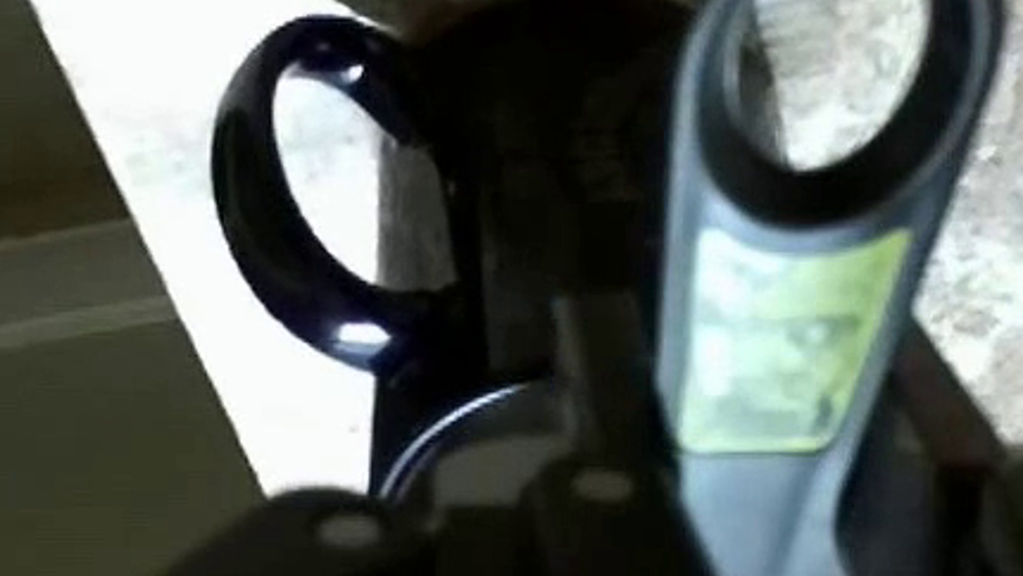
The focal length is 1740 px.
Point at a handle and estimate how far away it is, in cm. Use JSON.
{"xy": [369, 322], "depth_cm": 27.2}
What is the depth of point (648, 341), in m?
0.154
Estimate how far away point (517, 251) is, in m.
0.284
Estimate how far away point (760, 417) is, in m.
0.150
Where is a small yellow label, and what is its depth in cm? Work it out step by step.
Location: (783, 303)
Opposite edges: (691, 328), (868, 350)
Span in the image = √((868 - 691)² + (350 - 328)²) = 178 px
True span ≈ 1.5 cm
Distance from the camera = focal length · true span / span in the image = 1740 · 1.5 / 178 = 14.7 cm
